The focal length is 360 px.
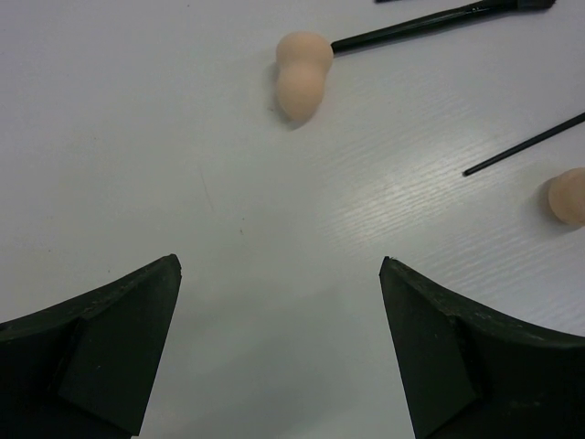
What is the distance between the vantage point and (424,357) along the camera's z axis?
0.101 m

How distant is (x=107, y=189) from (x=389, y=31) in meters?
0.240

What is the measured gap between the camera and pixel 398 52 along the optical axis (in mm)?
268

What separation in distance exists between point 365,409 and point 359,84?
23.0 cm

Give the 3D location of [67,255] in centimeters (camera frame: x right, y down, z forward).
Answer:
(-16.8, 2.6, 26.0)

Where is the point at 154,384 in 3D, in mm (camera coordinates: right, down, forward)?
(-98, 115, 247)

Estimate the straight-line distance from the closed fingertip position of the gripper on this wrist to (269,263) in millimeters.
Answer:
106

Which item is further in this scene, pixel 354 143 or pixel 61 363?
pixel 354 143

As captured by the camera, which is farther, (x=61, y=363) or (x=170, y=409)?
(x=170, y=409)

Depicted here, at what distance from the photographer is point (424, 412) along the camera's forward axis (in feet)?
0.333

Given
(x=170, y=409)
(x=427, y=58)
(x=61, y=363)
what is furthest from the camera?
(x=427, y=58)

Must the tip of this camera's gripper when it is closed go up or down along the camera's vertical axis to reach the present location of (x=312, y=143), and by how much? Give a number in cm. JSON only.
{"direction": "up", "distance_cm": 7.5}

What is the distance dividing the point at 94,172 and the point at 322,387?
0.227m

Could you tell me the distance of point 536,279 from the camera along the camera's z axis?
245 millimetres

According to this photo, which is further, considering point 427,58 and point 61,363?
point 427,58

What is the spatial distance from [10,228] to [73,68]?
131 millimetres

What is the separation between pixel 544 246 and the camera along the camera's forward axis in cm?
24.7

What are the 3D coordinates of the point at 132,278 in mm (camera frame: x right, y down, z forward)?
(-53, 19, 115)

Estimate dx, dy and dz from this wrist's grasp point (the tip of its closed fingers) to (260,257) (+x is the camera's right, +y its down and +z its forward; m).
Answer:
(-0.019, 0.008, 0.106)

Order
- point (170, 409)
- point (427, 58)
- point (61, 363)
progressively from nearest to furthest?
point (61, 363) → point (170, 409) → point (427, 58)

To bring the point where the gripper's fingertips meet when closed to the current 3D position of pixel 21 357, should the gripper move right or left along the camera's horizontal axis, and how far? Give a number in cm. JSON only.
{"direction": "left", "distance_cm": 4.3}

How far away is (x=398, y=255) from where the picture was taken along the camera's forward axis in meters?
0.251

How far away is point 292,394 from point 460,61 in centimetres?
26.9

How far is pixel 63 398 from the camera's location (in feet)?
0.248

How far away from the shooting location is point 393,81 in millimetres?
266

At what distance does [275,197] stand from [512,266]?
173mm

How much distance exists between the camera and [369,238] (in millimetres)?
253
